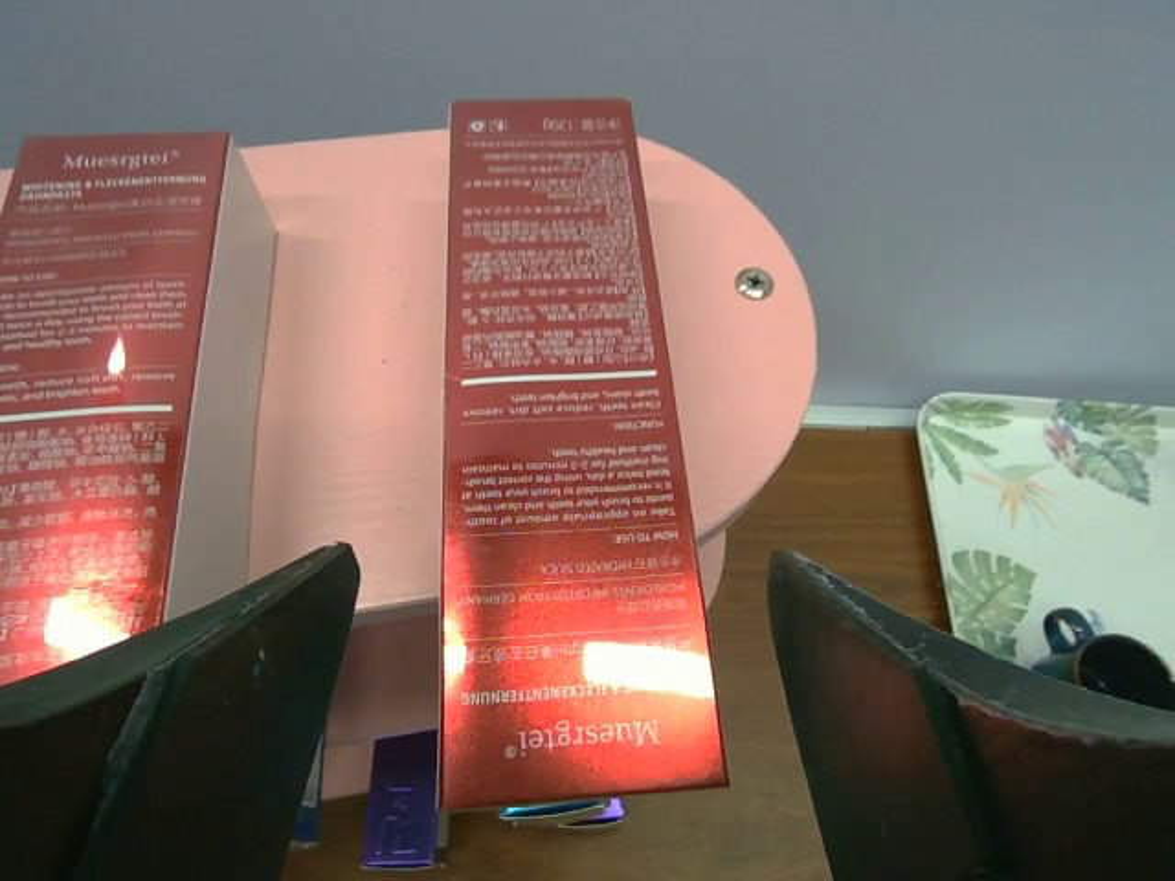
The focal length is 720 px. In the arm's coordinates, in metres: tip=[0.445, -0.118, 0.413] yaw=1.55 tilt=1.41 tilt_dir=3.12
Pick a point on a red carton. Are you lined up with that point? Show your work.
Red carton: at (573, 606)
Spot straight below the gripper: (560, 575)
Offset right in the picture ≈ 0.002 m
Offset up in the picture ≈ -0.007 m
Picture right, in the arm's axes = (cos(yaw), sin(yaw)) = (cos(1.55), sin(1.55)) = (0.021, 1.000)
Picture up, in the arm's axes = (-sin(yaw), cos(yaw)) = (-1.000, 0.021)
Move = offset right × picture right + offset up × picture up = 0.002 × (0.021, 1.000) + (-0.007) × (-1.000, 0.021) = (0.007, 0.002) m
Goal = tip + move = (0.445, -0.118) + (0.007, 0.002) = (0.452, -0.116) m
Distance to move = √(0.007² + 0.002²) = 0.007 m
Lined up (within 0.02 m)? 0.007 < 0.02, so yes
